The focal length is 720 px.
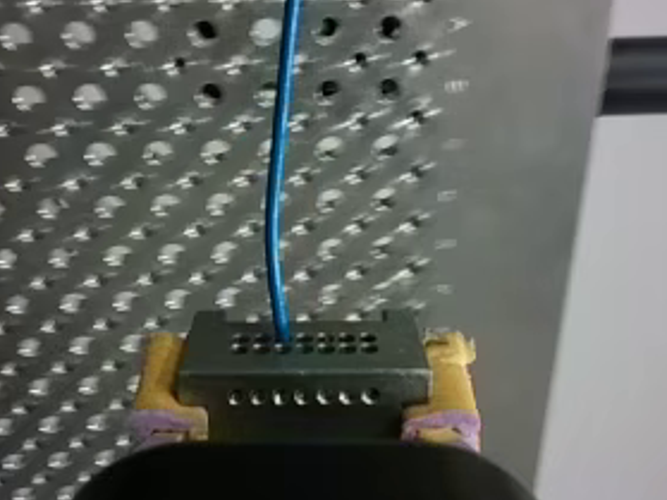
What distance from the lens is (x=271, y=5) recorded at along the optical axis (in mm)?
228

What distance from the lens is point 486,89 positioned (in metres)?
0.245

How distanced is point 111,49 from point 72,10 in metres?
0.016

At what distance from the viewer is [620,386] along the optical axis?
1.154 feet

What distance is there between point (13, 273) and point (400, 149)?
0.151 metres

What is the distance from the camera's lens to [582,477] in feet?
1.247

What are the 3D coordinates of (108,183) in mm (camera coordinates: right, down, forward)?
(-80, -24, 252)

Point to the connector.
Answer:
[302, 355]

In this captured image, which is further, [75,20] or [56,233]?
[56,233]

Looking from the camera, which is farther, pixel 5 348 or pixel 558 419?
pixel 558 419

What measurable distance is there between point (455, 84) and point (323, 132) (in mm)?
47

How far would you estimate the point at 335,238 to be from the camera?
10.55 inches

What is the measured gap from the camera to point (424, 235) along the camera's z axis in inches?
10.62

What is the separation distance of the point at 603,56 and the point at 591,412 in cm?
18.8

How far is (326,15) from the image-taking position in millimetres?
231

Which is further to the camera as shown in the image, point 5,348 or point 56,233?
point 5,348

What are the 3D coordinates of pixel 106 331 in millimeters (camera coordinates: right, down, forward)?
(-90, 32, 280)

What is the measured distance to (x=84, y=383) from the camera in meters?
0.291
